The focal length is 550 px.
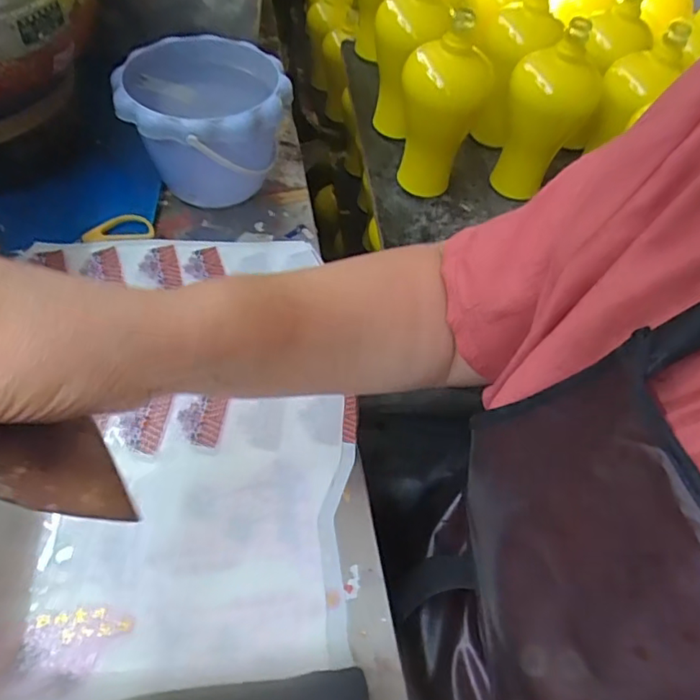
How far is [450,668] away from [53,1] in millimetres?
560

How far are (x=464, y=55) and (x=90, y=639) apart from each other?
62.6cm

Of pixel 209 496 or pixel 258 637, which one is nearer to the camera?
pixel 258 637

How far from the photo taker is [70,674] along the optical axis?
312mm

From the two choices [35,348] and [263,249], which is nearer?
[35,348]

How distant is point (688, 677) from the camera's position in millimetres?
191

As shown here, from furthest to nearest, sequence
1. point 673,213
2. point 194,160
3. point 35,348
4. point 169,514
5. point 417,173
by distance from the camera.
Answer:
1. point 417,173
2. point 194,160
3. point 169,514
4. point 673,213
5. point 35,348

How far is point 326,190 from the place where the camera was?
3.953ft

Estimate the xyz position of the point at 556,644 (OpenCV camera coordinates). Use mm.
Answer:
(87, 123, 229)

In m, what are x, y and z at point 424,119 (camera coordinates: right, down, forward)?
(0.088, -0.274, 0.649)

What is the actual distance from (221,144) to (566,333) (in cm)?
35.8

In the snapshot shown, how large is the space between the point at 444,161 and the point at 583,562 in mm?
625

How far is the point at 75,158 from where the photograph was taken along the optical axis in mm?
557

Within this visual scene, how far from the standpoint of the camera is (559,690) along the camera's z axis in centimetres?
22.4

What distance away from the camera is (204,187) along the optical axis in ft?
1.76

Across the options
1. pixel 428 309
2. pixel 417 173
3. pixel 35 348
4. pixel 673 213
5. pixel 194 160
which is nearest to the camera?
pixel 35 348

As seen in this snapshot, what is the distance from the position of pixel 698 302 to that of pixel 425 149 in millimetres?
559

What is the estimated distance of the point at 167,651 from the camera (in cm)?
32.3

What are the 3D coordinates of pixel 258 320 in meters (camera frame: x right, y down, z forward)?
(-0.042, -0.013, 0.249)

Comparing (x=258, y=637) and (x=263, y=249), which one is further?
(x=263, y=249)

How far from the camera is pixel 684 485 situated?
7.75 inches

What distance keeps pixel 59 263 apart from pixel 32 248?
0.99 inches

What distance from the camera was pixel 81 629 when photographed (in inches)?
13.03
